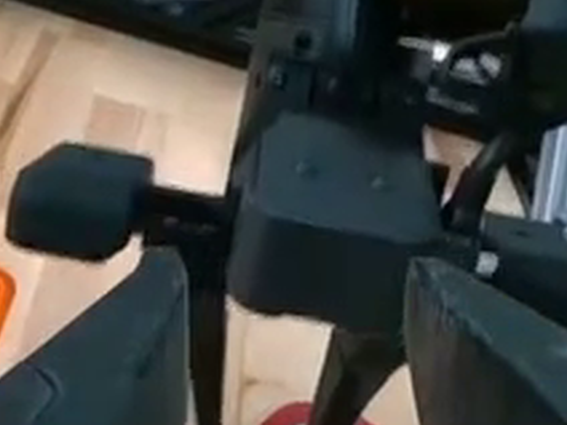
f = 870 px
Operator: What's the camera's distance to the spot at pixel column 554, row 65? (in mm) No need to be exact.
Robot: 208
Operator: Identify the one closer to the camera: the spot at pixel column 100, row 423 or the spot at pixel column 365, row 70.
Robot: spot at pixel column 100, row 423
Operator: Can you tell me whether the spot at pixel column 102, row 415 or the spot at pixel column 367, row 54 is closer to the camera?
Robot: spot at pixel column 102, row 415
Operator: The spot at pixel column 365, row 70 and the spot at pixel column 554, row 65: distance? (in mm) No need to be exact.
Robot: 58
